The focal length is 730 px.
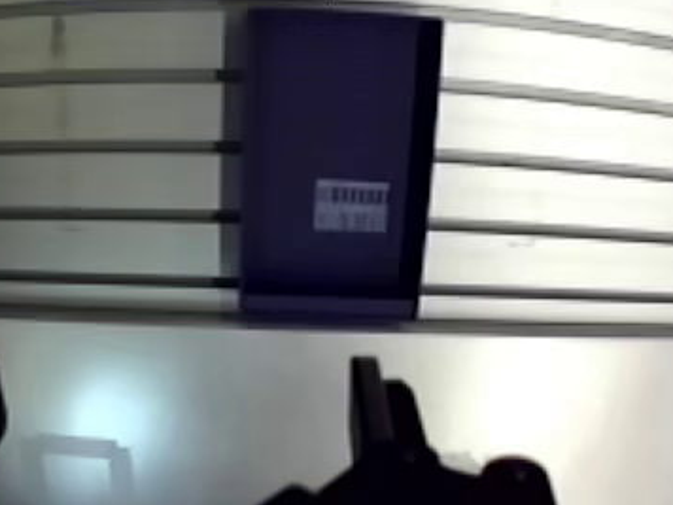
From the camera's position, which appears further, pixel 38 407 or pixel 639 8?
pixel 38 407

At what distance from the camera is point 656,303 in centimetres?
54.9

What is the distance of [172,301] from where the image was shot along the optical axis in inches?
20.80

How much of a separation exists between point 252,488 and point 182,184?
25.5cm

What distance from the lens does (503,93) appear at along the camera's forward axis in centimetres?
49.5

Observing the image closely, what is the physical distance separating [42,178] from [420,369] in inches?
12.41

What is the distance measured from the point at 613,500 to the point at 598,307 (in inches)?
7.49

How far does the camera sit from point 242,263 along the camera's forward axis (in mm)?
499

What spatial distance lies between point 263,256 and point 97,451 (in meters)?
0.218

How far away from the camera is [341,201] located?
50.3cm

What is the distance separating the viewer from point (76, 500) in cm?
56.9

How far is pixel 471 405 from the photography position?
0.554 meters

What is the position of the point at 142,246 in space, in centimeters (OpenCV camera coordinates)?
(-14.0, -0.5, 51.4)

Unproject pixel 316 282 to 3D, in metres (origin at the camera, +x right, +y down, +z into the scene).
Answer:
(-0.014, 0.022, 0.520)

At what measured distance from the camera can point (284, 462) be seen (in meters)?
0.560

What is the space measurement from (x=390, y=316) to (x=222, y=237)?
0.132 m

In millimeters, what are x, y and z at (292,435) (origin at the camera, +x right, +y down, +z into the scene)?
(-34, 143, 555)

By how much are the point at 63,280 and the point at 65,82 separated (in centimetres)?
15.0

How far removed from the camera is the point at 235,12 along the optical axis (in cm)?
46.5

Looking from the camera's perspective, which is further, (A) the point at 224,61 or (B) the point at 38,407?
(B) the point at 38,407

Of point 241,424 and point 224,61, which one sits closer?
point 224,61
